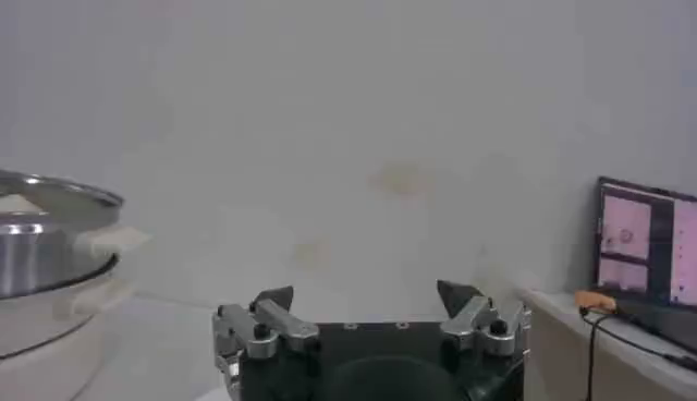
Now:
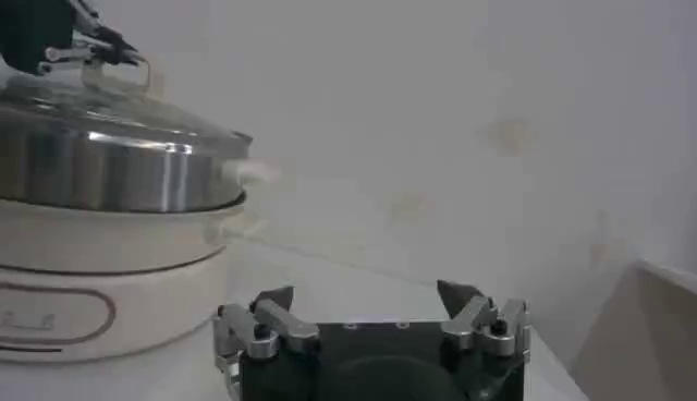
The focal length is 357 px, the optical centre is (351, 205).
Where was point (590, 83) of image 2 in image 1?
[463, 136]
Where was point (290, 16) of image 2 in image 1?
[185, 72]
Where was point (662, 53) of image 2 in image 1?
[516, 113]
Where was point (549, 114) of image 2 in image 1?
[431, 164]
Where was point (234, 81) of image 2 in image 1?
[128, 133]
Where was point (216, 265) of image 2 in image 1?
[79, 339]
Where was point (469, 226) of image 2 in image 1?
[368, 268]
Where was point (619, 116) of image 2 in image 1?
[489, 164]
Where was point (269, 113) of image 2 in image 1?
[166, 165]
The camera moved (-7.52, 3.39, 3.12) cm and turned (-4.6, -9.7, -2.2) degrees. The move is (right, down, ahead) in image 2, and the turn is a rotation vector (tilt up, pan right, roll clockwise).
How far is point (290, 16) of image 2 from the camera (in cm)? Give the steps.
In image 1: (185, 72)
Lens distortion: small
Corrected for the turn = (185, 72) rotated by (4.6, 9.7, 2.2) degrees = (255, 42)
Shift in x = 255 − 290 = -35 px
Pixels from centre = 255 − 351 = -96 px
Depth = (focal length × move right − pixels from centre × move ahead) ÷ shift = (357 × (-7.52) − (-96) × 3.12) ÷ (-35) = (-2684.64 − (-299.52)) ÷ (-35) = -2385.12 ÷ (-35) = 68.1 cm
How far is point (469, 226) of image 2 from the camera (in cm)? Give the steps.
In image 1: (368, 268)
Lens distortion: small
Corrected for the turn = (368, 268) rotated by (4.6, 9.7, 2.2) degrees = (427, 242)
Shift in x = 427 − 469 = -42 px
Pixels from centre = 427 − 351 = 76 px
Depth = (focal length × move right − pixels from centre × move ahead) ÷ shift = (357 × (-7.52) − 76 × 3.12) ÷ (-42) = (-2684.64 − 237.12) ÷ (-42) = -2921.76 ÷ (-42) = 69.6 cm
